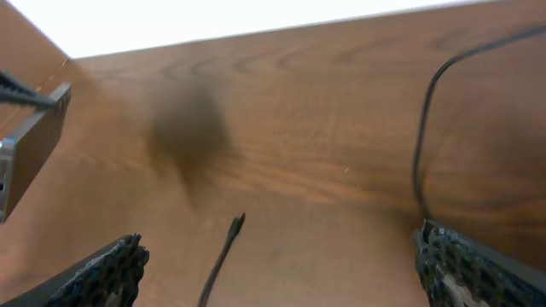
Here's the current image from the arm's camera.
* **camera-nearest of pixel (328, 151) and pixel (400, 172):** pixel (400, 172)
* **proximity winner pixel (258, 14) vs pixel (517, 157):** pixel (517, 157)
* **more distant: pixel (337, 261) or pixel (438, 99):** pixel (438, 99)
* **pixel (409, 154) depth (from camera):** 30.5 cm
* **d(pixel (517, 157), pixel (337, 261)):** 20.1 cm
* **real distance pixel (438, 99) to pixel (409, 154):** 8.5 cm
